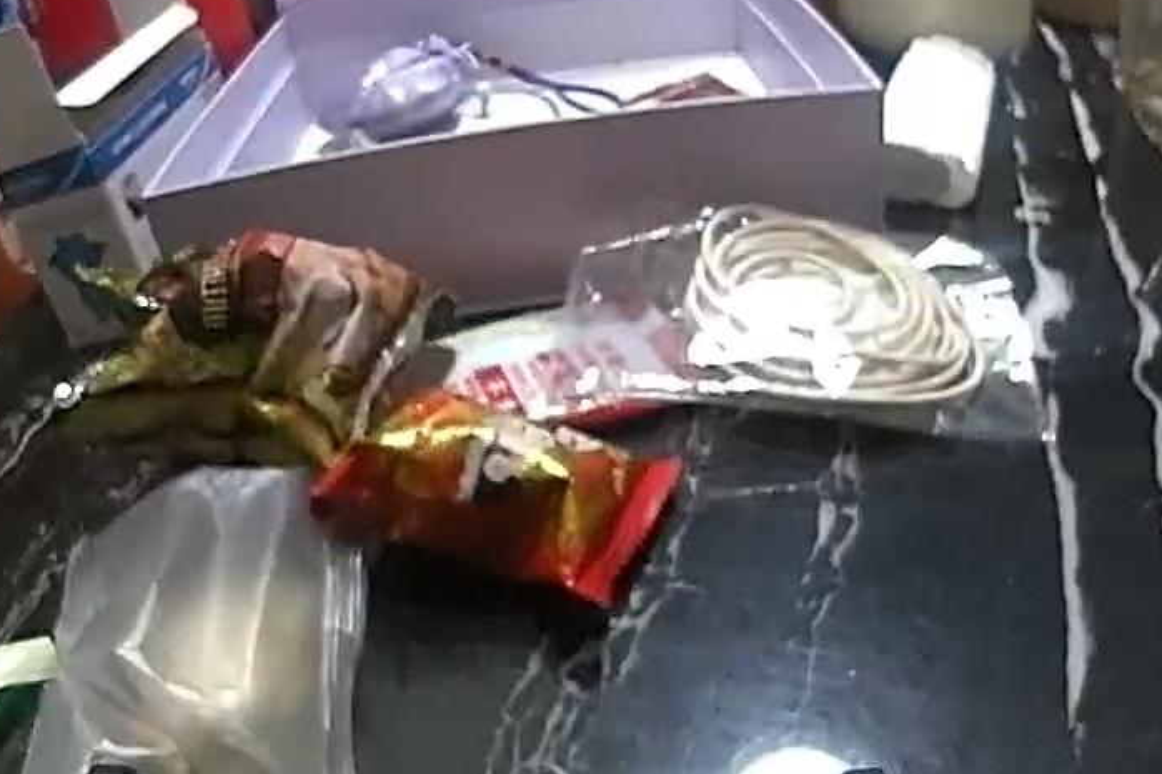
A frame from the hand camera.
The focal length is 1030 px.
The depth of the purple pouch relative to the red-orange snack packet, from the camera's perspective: farther.
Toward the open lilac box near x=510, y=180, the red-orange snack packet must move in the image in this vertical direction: up.
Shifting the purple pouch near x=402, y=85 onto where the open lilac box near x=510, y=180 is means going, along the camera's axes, 4.2cm right, 8.2cm down and 12.1cm back.
